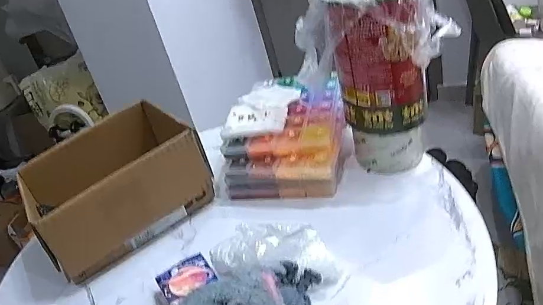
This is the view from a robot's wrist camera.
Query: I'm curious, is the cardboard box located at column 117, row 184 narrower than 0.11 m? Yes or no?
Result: No
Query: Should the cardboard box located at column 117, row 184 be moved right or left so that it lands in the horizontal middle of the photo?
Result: Right
